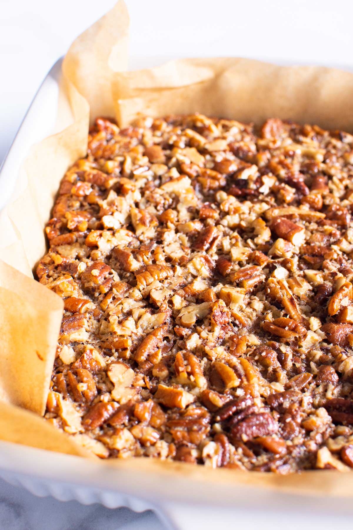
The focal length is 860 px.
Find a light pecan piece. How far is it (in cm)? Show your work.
Location: (284, 328)
Endpoints: (262, 325), (306, 331)
Apparent size = sqrt((306 - 262)**2 + (331 - 325)**2) = 44 px
Real size ~ 1.8 cm
Depth = focal length * real size / apparent size = 860 * 1.8 / 44 = 35.2 cm
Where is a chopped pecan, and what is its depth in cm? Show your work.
Location: (255, 426)
Endpoints: (231, 432), (276, 422)
Apparent size = sqrt((276 - 231)**2 + (432 - 422)**2) = 46 px
Real size ~ 1.8 cm
Depth = focal length * real size / apparent size = 860 * 1.8 / 46 = 33.7 cm
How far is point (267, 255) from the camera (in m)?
0.397
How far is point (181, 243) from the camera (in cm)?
40.2
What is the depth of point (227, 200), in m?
0.422
